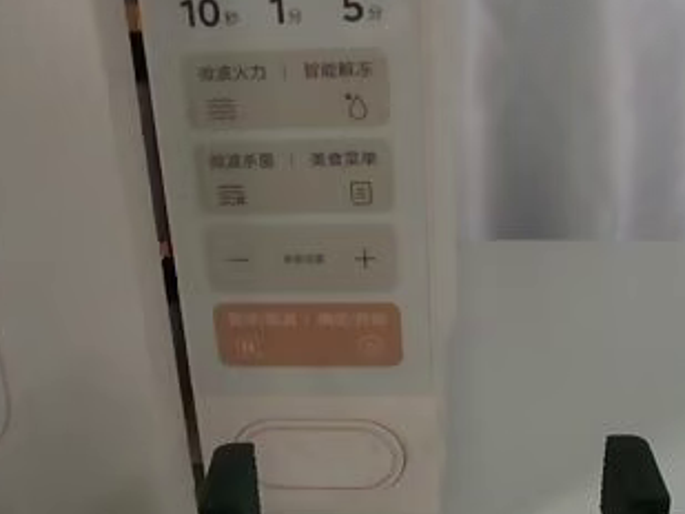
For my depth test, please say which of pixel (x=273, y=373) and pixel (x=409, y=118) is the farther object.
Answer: pixel (x=273, y=373)
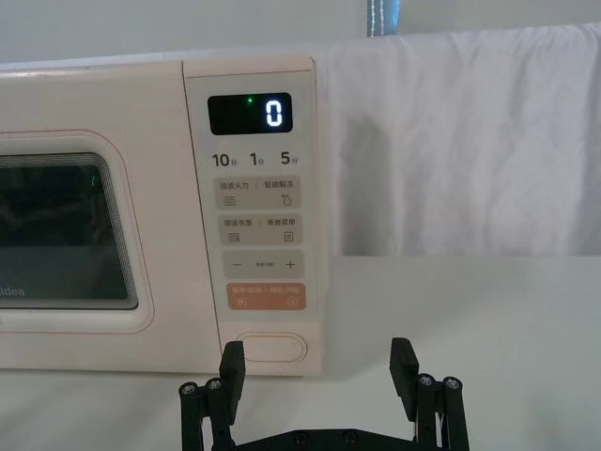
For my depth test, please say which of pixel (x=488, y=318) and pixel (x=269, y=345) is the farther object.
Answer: pixel (x=488, y=318)
